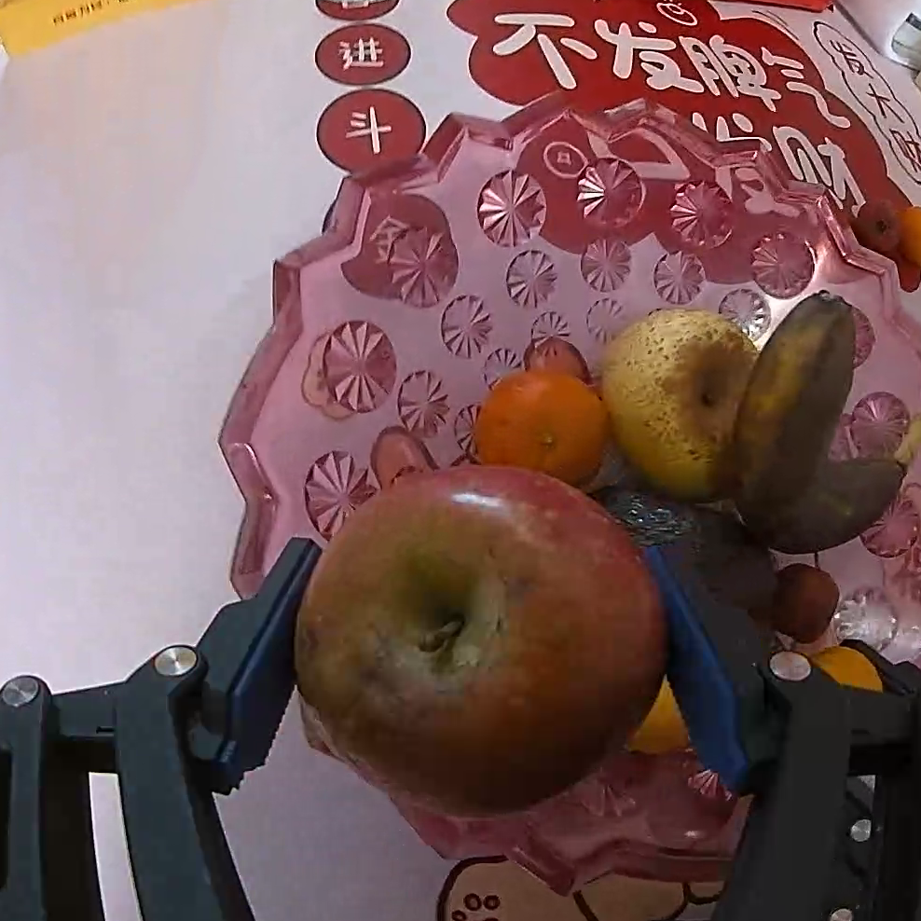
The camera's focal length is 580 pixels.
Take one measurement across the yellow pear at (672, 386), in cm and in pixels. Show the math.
Actual size ≈ 6.2 cm
Opposite edges: (651, 486), (690, 308)
Size in the image = √((690 − 651)² + (486 − 308)²) = 182 px
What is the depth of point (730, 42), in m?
0.35
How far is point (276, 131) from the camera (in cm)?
25.9
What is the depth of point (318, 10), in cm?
29.5
